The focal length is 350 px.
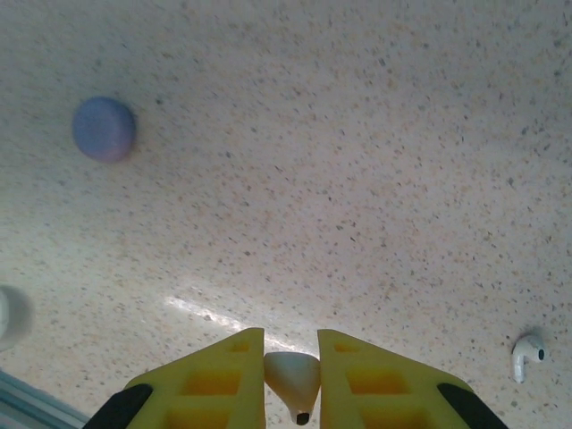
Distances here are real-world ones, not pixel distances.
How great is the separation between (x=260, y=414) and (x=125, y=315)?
269 millimetres

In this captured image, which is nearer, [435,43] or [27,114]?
[435,43]

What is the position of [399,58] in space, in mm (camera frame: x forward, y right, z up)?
(227, 74, 104)

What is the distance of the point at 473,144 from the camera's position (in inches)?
8.67

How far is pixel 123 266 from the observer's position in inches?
11.35

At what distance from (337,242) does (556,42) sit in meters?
0.18

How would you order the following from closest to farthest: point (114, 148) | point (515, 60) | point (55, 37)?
point (515, 60)
point (114, 148)
point (55, 37)

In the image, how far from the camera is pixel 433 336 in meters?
0.23

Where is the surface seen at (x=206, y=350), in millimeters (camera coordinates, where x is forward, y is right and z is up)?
(77, -18, -29)

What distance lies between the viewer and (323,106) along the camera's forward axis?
0.24m

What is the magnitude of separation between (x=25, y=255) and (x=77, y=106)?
0.14 m

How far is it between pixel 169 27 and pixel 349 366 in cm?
28.1

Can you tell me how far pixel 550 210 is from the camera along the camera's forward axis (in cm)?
21.2

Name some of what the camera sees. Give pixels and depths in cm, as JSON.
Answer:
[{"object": "white earbud", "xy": [293, 374], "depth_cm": 8.9}, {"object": "round purple case", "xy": [105, 129], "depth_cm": 26.1}]

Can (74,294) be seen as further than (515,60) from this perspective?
Yes

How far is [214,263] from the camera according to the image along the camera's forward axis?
0.27 metres

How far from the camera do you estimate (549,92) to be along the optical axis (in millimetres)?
208

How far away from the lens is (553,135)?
209 millimetres
